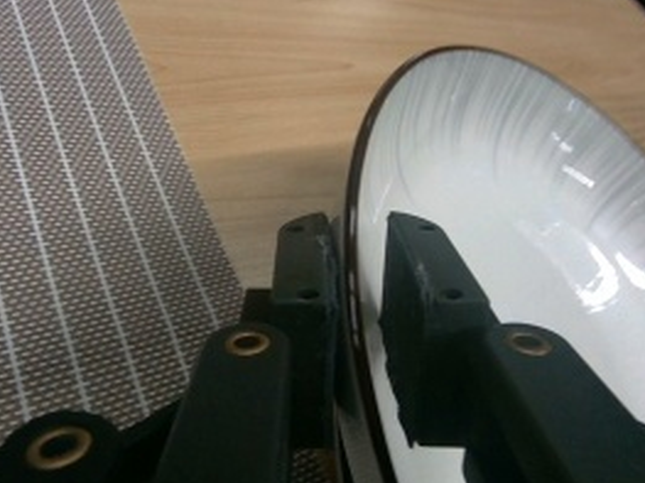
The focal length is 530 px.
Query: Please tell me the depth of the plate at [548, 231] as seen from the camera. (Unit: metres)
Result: 0.191 metres
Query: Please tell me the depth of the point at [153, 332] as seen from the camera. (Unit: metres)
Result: 0.142 metres
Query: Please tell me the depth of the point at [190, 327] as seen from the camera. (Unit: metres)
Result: 0.148 metres
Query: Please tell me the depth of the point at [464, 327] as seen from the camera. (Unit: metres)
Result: 0.075 metres
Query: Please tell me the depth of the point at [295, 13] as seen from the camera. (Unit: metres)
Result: 0.259 metres
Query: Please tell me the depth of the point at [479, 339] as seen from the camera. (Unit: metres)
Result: 0.072 metres
